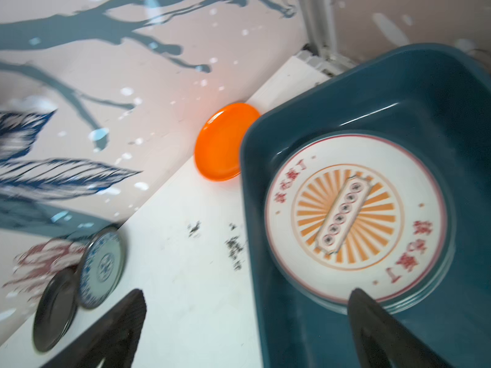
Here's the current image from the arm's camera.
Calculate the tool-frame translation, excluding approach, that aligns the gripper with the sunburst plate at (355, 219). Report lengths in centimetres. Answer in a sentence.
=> It's 12.1 cm to the right and 5.0 cm down.
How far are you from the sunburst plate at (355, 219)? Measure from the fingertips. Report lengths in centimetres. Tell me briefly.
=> 17.8 cm.
